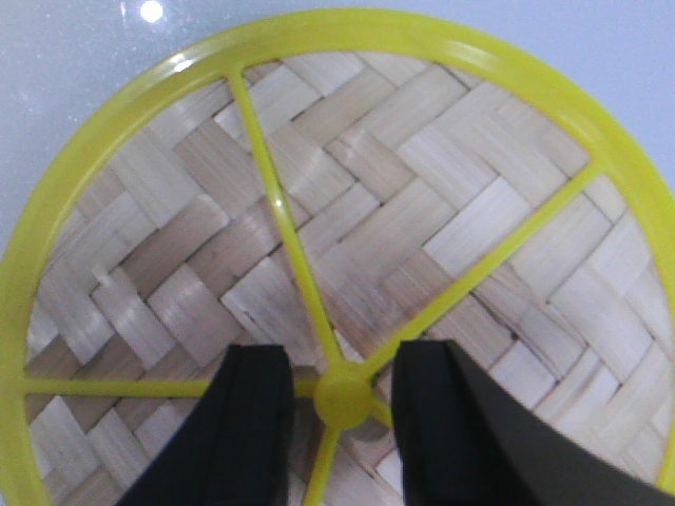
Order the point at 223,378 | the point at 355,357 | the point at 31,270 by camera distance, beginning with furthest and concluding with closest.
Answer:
1. the point at 31,270
2. the point at 355,357
3. the point at 223,378

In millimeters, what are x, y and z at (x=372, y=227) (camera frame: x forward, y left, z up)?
(141, -11, 4)

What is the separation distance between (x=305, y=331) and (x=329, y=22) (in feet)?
0.306

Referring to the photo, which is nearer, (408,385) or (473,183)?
(408,385)

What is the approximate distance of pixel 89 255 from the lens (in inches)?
5.97

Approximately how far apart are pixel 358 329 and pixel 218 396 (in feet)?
0.163

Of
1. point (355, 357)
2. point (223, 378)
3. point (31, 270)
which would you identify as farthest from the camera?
point (31, 270)

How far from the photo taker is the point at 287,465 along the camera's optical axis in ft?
0.324

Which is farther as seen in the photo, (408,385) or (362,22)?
(362,22)

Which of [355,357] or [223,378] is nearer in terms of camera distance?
[223,378]

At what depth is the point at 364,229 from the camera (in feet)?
0.462

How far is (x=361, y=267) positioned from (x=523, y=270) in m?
0.045

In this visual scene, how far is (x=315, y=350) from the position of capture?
134 millimetres

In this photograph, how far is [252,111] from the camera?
15.2 cm

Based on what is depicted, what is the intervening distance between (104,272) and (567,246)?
13.1 centimetres

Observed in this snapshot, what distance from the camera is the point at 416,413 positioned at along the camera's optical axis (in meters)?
0.092

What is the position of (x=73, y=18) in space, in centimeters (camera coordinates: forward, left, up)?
(18.1, 9.0, 7.7)

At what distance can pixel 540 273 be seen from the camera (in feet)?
0.470

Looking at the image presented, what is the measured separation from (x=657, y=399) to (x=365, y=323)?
8.9cm

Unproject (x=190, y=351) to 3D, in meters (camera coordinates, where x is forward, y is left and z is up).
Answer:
(0.140, 0.039, -0.030)

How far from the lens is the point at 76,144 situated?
0.519 ft

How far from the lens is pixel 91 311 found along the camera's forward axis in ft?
0.487

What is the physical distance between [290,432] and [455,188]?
79 millimetres
